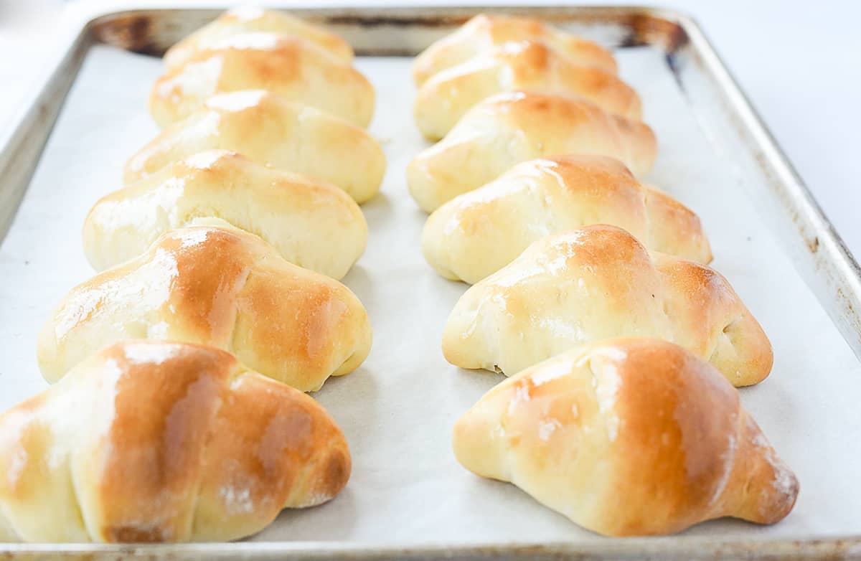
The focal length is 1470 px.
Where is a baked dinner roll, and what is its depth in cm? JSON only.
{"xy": [627, 440], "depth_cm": 41.0}
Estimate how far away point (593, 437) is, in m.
0.413
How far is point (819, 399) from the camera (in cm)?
47.5
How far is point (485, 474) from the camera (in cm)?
43.4
